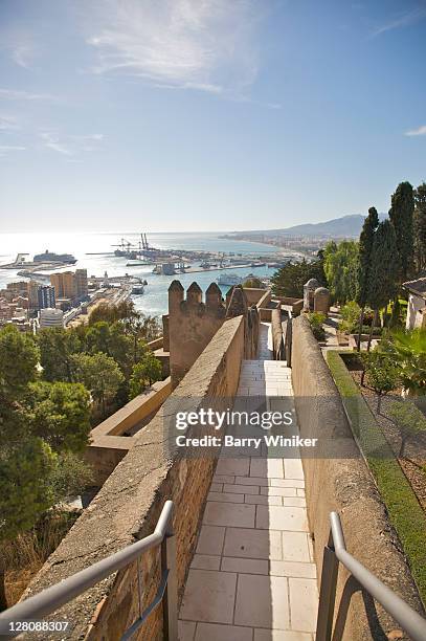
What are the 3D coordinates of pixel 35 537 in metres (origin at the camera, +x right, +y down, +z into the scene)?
(-3.93, 4.80, 9.07)

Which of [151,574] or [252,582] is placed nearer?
[151,574]

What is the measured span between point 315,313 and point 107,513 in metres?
21.7

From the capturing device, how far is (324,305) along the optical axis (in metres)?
25.9

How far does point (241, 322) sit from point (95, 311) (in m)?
30.8

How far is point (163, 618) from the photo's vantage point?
7.87 ft

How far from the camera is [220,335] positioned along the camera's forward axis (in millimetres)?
7199

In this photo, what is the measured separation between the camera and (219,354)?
5320 millimetres

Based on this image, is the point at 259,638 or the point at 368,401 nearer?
the point at 259,638

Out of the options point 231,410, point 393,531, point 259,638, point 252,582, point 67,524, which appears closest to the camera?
point 393,531

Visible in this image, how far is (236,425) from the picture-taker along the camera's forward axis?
5941 mm

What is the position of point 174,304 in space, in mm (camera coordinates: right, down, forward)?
(-991, -415, 10508)

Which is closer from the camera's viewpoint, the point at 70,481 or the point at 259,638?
the point at 259,638

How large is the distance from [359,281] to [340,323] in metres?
4.89

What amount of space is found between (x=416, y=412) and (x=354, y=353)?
6.48m

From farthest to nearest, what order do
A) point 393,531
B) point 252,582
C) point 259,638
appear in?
point 252,582, point 259,638, point 393,531

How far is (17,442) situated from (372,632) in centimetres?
832

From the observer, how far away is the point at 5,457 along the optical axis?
792 centimetres

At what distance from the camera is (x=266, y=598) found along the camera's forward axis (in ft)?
9.93

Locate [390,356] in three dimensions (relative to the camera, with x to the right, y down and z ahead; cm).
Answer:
(431, 88, 995)

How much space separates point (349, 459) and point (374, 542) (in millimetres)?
847

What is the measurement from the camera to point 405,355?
8.96m

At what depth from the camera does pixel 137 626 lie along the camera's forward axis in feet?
5.56
